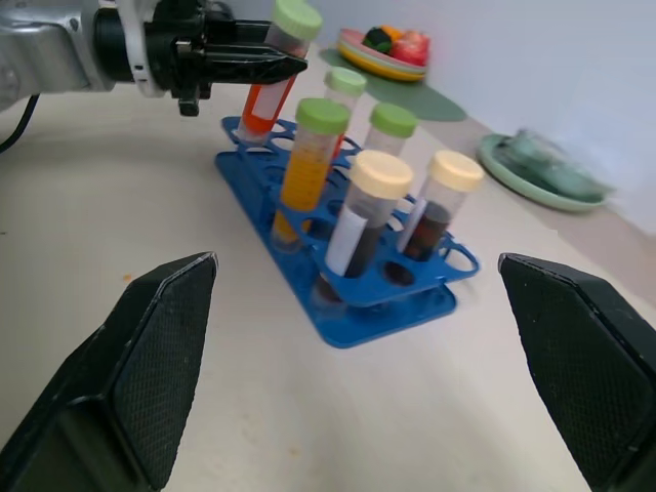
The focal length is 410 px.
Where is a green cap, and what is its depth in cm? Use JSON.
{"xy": [391, 118], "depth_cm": 30.0}
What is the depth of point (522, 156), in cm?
55.6
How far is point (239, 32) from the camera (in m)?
0.297
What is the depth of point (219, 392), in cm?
21.9
